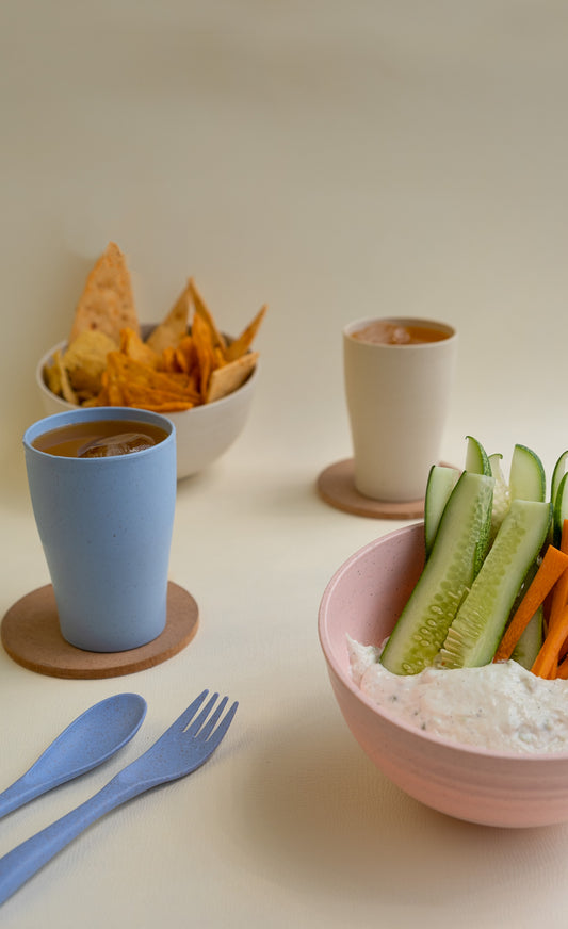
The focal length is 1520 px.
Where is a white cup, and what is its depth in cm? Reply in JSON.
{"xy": [396, 406], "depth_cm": 99.3}
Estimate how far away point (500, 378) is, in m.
1.16
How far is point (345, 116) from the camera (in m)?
1.09
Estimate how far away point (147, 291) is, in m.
1.12
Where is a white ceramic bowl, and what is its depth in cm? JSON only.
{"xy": [189, 424], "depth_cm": 98.4}
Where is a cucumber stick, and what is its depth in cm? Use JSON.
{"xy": [442, 577], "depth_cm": 75.3}
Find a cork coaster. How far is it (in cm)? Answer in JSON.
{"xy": [356, 501], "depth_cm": 101.4}
